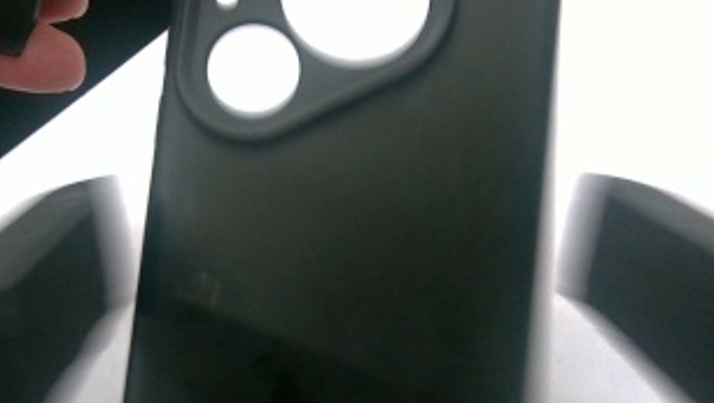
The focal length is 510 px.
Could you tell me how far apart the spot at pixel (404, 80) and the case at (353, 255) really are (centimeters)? My estimate is 3.0 centimeters.
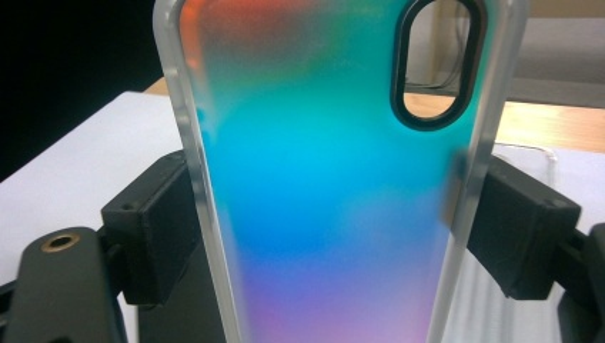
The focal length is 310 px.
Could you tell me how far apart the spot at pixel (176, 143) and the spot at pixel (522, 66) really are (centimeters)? My estimate is 179.2 centimeters.
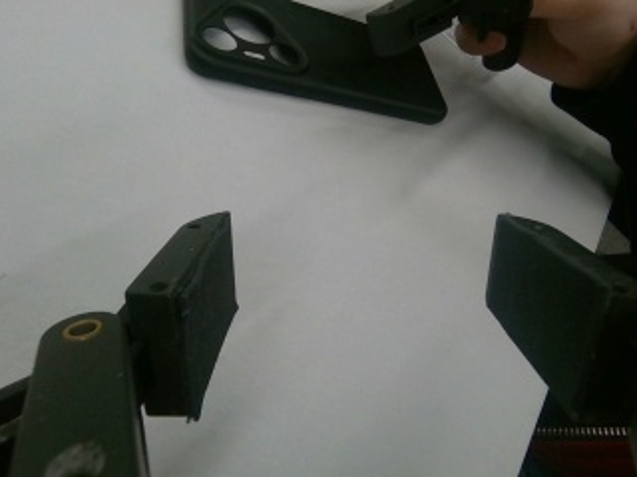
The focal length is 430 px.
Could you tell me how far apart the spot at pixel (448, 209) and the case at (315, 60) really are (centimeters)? My estimate is 11.4 centimeters.
